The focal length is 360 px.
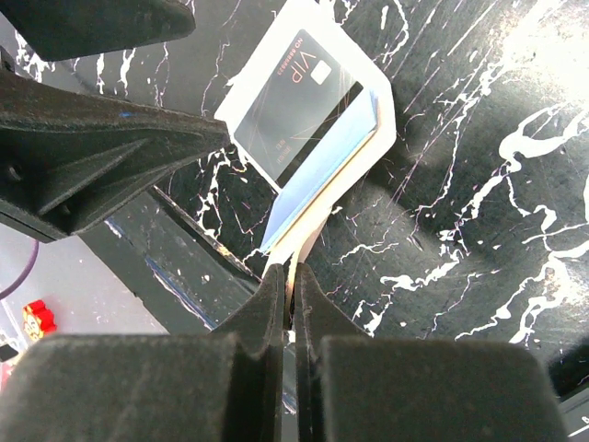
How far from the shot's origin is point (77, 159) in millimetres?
129

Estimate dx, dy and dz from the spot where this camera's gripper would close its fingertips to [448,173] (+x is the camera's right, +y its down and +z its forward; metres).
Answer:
(0.086, -0.048, 0.049)

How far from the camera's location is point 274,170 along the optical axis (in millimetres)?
255

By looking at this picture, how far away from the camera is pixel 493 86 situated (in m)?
0.177

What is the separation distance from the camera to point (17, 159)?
11.8cm

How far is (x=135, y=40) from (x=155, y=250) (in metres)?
0.219

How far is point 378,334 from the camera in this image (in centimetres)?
24.9

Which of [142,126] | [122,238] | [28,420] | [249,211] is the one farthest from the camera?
[122,238]

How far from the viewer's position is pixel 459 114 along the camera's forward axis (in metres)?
0.188

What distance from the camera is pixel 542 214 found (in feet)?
0.593

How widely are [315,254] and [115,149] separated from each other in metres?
0.158

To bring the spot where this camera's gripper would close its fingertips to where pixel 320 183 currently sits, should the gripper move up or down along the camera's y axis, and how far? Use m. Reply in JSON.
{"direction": "up", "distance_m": 0.037}

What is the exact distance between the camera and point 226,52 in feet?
0.824

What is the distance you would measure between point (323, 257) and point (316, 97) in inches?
4.22

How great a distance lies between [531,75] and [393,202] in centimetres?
9.2

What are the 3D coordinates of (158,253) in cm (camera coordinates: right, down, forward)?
(-13.4, 2.8, 35.4)

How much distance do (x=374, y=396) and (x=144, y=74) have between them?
0.329m

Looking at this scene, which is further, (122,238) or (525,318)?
(122,238)

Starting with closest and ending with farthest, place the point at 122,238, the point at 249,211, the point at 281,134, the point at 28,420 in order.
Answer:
the point at 28,420 < the point at 281,134 < the point at 249,211 < the point at 122,238

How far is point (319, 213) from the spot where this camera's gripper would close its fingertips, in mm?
29

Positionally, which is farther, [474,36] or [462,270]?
[462,270]

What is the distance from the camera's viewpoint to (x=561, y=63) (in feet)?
0.531

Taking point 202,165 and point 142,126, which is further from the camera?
point 202,165

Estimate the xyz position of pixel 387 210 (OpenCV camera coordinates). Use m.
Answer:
(0.057, -0.009, 0.222)

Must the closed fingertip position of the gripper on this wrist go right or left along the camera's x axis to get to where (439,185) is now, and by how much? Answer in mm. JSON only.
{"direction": "right", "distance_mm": 83}

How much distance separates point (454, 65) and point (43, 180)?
7.56 inches

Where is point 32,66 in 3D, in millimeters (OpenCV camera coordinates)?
(-278, -167, 378)
